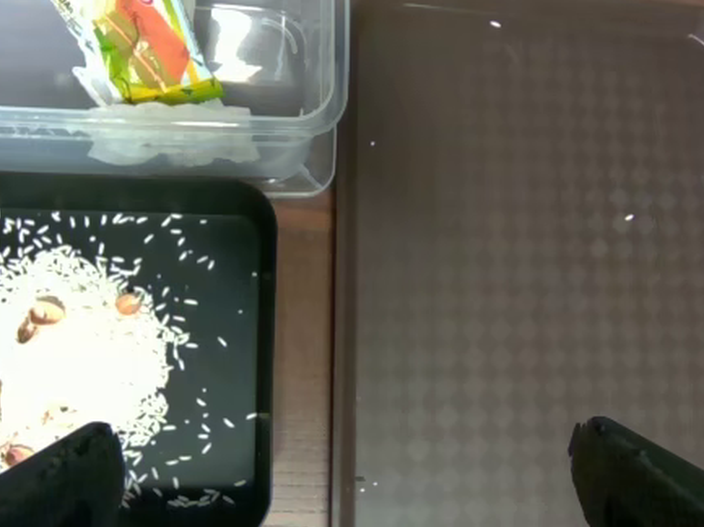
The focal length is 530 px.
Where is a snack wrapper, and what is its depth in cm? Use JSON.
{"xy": [117, 2], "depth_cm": 25.0}
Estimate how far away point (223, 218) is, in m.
0.32
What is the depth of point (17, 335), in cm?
29.2
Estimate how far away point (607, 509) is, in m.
0.09
